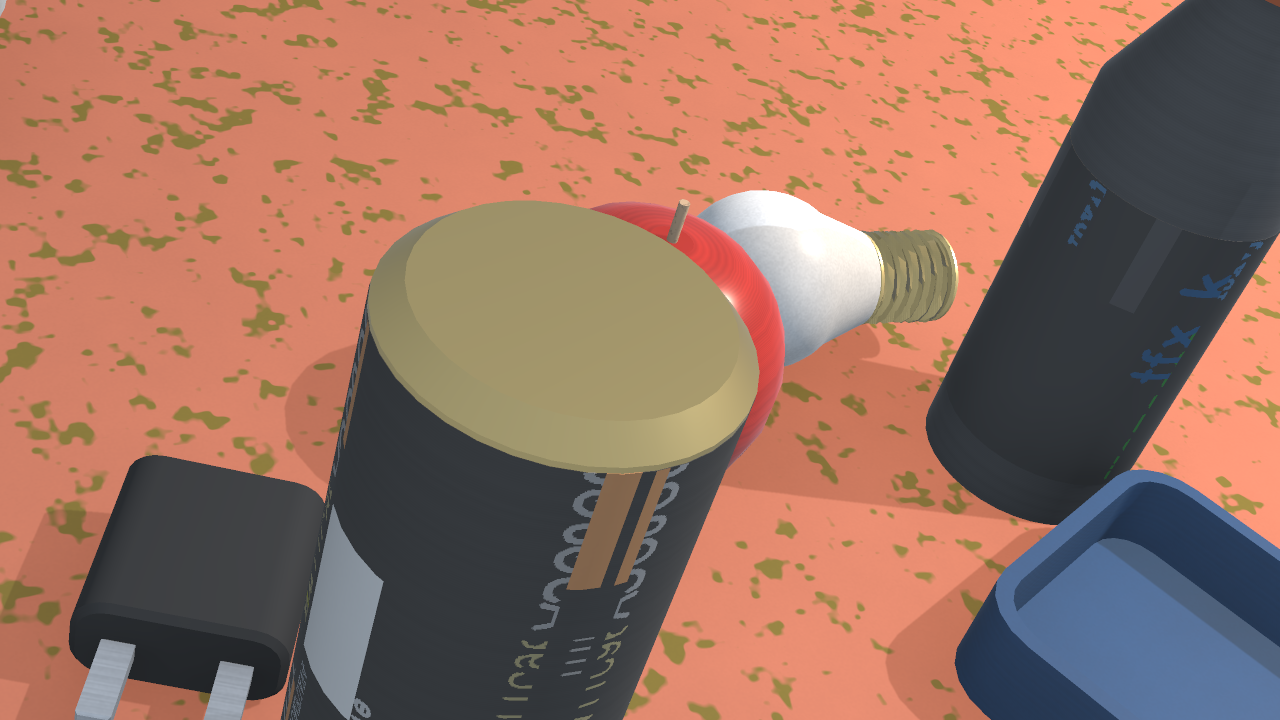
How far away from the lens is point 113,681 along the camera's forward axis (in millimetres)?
295

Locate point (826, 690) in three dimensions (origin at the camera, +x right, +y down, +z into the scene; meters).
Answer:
(0.041, 0.072, 0.356)

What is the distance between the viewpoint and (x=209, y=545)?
314 mm

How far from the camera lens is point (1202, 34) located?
352 millimetres

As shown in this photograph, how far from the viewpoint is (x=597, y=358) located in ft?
0.673

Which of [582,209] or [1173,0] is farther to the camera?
[1173,0]

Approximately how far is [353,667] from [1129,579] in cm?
24.1

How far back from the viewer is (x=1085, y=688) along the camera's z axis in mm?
343

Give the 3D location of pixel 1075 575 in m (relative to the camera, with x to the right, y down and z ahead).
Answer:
(0.108, 0.053, 0.402)

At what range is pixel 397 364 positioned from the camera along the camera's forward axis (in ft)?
0.655

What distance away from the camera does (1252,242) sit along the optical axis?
0.366 meters

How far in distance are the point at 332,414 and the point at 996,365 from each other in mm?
163

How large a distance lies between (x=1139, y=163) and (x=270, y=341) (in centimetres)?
20.7

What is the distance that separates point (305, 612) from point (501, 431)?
0.066 metres

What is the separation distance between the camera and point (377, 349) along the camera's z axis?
203 millimetres

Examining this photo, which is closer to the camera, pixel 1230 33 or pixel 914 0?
pixel 1230 33

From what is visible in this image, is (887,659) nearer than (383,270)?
No
